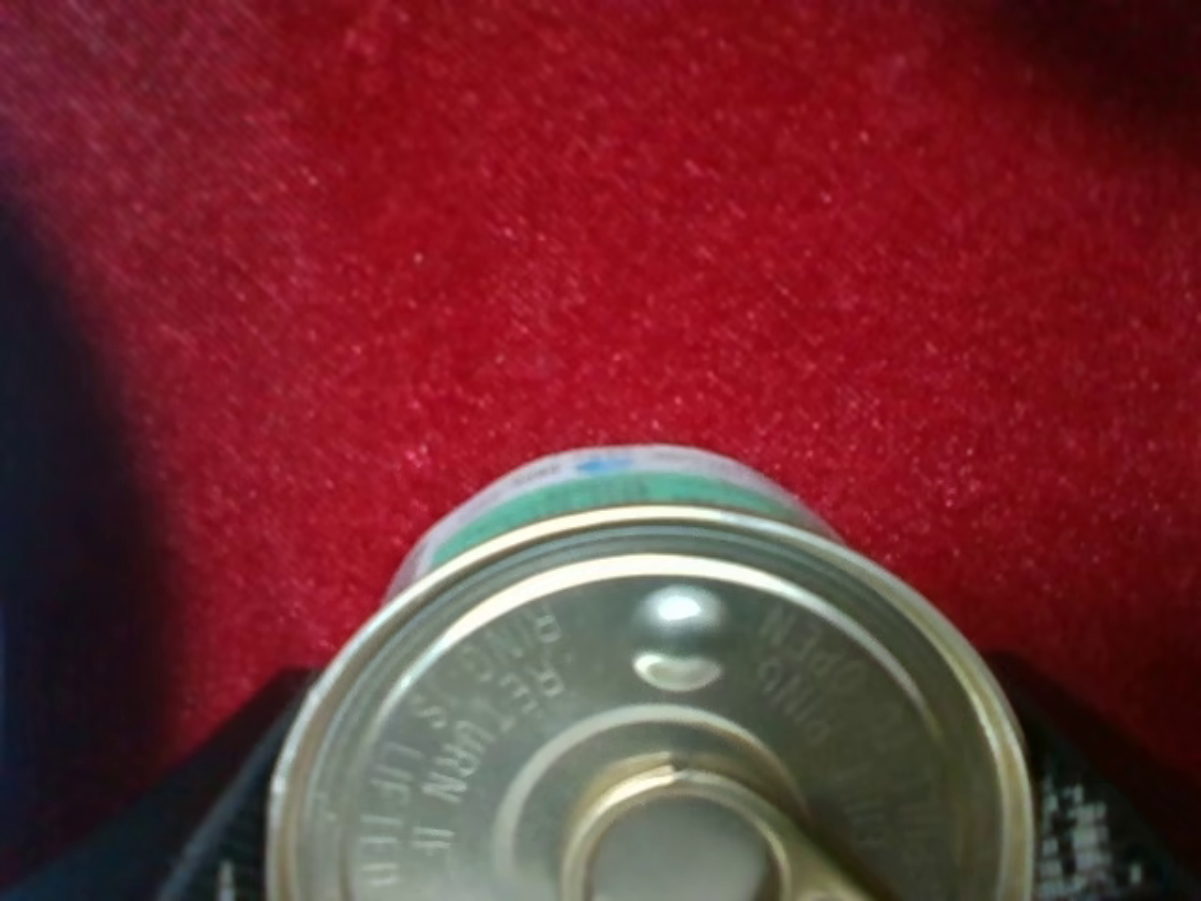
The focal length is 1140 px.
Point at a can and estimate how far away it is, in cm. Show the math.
Position in the image: (627, 684)
Edge pixels: (325, 672), (988, 672)
Apparent size = 988 - 325 = 663 px
True size ≈ 5.6 cm
Depth = focal length · true size / apparent size = 1140 · 5.6 / 663 = 9.6 cm
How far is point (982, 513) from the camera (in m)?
0.134
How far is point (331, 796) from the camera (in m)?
0.097
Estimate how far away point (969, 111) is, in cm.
12.4
